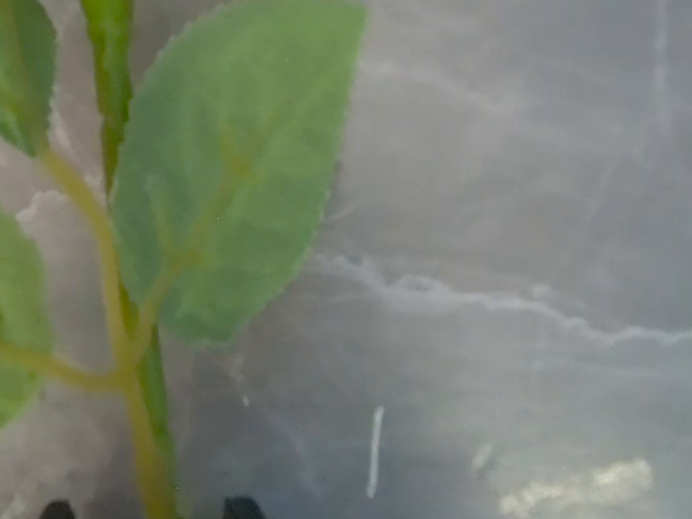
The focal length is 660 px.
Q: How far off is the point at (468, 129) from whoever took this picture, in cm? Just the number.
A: 10.3
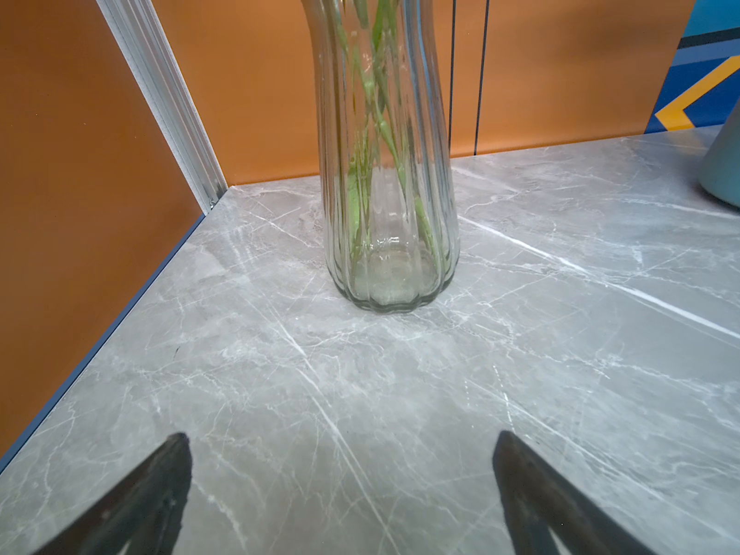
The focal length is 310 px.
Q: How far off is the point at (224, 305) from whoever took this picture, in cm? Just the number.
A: 27.1
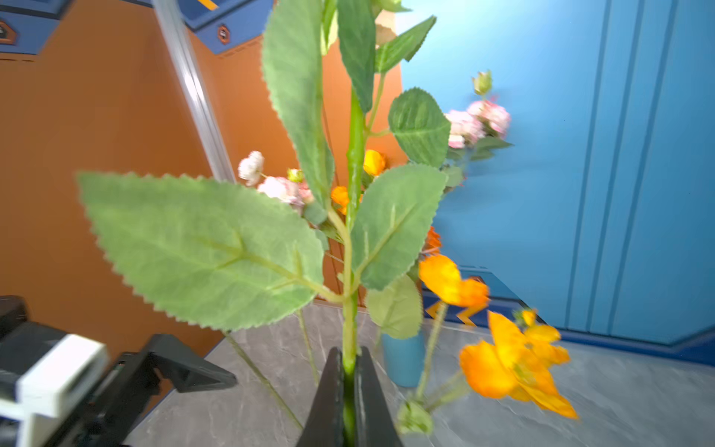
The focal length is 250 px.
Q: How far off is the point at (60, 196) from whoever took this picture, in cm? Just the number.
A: 52.6
